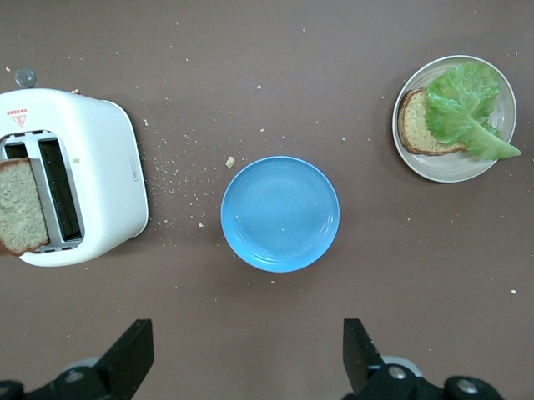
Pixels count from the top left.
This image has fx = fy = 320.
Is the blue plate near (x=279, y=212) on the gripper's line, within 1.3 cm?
No.

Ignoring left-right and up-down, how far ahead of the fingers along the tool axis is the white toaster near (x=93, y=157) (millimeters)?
Approx. 245 mm.

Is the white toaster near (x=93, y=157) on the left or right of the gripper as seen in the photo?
Left, no doubt.

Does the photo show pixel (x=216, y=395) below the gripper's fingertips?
Yes.

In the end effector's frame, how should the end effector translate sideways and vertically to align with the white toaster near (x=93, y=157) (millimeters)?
The gripper should go 210 mm left and 98 mm up.

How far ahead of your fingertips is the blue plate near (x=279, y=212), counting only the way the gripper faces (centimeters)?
39.5 cm along the approach axis.

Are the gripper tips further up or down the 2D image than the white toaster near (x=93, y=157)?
In the 2D image, the gripper tips appear further down.

